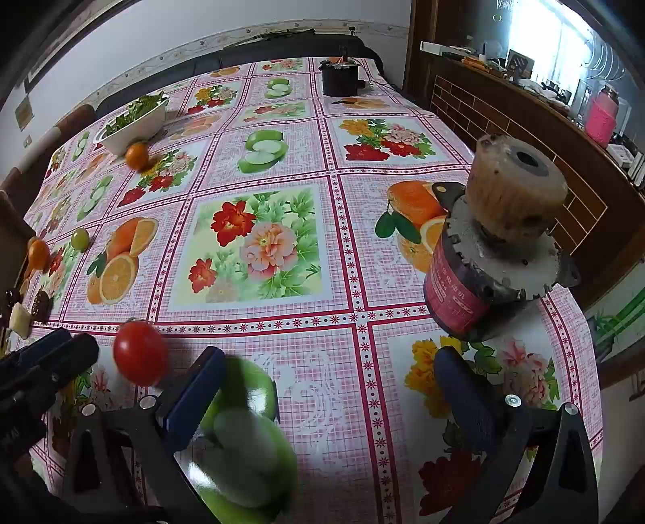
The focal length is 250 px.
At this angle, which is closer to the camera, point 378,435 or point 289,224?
point 378,435

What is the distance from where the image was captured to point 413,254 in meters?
0.147

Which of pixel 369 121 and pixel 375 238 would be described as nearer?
pixel 375 238

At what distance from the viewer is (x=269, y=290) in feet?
0.444

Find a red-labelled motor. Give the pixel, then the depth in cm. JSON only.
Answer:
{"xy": [496, 262], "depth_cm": 7.6}

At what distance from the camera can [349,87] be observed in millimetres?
314

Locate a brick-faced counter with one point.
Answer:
(524,133)

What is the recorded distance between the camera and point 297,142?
0.224 metres

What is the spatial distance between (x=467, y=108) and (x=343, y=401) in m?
1.057

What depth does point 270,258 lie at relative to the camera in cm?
14.7

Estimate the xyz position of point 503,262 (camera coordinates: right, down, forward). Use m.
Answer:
(0.065, -0.006, 0.076)

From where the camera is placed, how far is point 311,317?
4.93 inches

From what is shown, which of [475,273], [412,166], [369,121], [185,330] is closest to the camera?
[475,273]

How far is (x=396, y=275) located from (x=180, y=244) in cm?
14.8

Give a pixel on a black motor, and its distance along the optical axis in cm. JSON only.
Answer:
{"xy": [341, 79], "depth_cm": 29.9}

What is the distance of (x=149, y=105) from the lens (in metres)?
0.239

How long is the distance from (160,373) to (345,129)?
0.879ft

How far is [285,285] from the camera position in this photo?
0.447 feet

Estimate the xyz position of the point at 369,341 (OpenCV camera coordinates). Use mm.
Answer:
(20, 32, 118)

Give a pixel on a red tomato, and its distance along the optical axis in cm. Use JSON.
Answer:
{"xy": [140, 351], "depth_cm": 8.6}

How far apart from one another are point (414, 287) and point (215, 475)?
0.142 m
